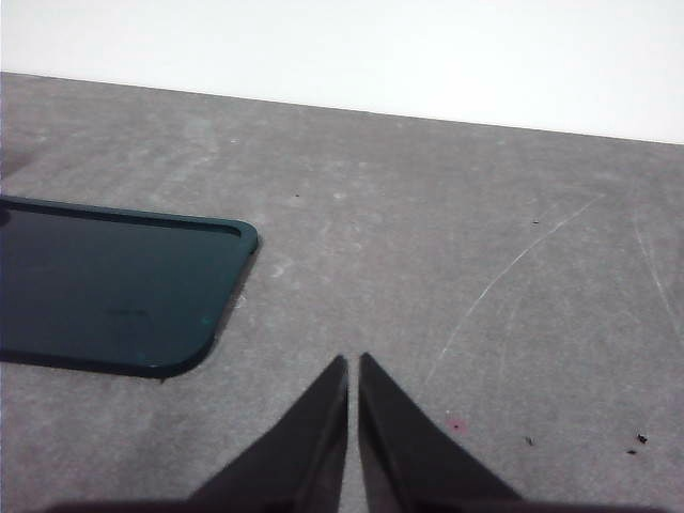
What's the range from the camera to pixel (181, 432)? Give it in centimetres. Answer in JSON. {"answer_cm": 23.6}
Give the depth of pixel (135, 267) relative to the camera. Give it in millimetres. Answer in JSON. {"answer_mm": 337}
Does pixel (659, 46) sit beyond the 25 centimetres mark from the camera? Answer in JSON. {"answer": true}
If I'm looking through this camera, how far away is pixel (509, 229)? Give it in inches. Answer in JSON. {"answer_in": 17.2}
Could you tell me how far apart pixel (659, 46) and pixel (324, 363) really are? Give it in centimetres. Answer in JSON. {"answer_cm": 62.1}
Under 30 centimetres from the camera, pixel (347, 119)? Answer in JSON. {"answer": false}
